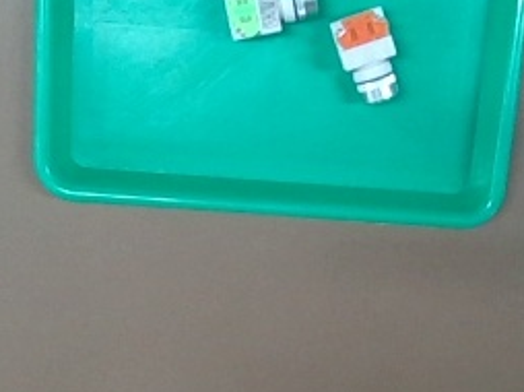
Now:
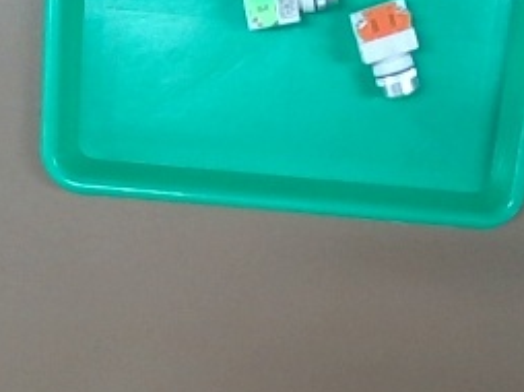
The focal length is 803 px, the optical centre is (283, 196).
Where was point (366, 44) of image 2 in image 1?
[346, 52]
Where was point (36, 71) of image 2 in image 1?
[28, 83]
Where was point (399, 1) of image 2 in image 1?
[377, 9]
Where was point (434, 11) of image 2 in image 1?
[411, 19]
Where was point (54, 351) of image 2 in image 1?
[50, 355]
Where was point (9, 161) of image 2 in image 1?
[4, 171]
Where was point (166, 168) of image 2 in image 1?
[155, 175]
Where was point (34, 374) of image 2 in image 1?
[31, 378]
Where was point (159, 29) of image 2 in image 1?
[147, 41]
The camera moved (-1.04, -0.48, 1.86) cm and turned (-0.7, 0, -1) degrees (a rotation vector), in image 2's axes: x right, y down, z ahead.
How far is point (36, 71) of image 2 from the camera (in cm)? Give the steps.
Match in image 1: (28, 83)
Lens distortion: small
Corrected for the turn = (28, 83) rotated by (0.7, 0, 1) degrees = (30, 69)
Shift in x = 30 − 36 = -6 px, too small to triangulate
Estimated depth ≈ 55.6 cm
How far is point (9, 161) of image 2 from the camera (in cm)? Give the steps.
Match in image 1: (4, 171)
Lens distortion: small
Corrected for the turn = (4, 171) rotated by (0.7, 0, 1) degrees = (4, 156)
Shift in x = 4 − 9 = -5 px, too small to triangulate
Estimated depth ≈ 57.0 cm
